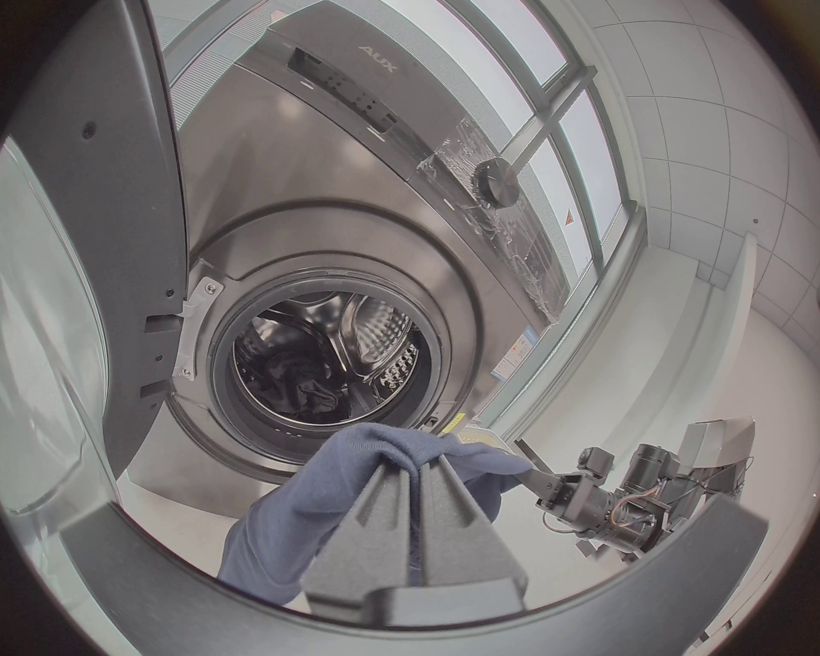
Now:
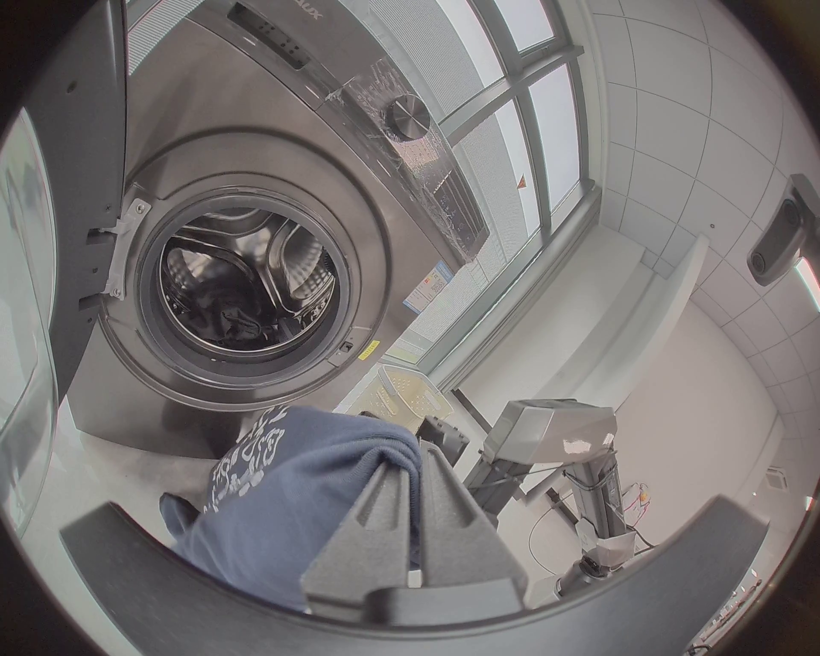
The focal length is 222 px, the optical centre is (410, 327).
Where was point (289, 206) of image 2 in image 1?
[382, 288]
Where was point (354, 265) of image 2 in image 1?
[446, 342]
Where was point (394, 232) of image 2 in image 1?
[487, 305]
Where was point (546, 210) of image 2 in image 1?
[595, 242]
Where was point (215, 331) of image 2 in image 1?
[290, 403]
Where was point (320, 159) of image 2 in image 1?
[413, 235]
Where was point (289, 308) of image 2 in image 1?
[360, 373]
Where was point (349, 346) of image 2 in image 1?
[434, 421]
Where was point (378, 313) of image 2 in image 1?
[465, 385]
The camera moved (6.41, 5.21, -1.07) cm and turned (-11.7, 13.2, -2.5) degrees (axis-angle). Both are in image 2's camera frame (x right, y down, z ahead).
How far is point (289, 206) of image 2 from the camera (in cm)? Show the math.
Same point in image 1: (382, 288)
Lens distortion: too large to triangulate
Depth by eye ≈ 22.4 cm
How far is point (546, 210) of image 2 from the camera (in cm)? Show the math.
Same point in image 1: (595, 242)
Lens distortion: too large to triangulate
Depth by eye ≈ 177.3 cm
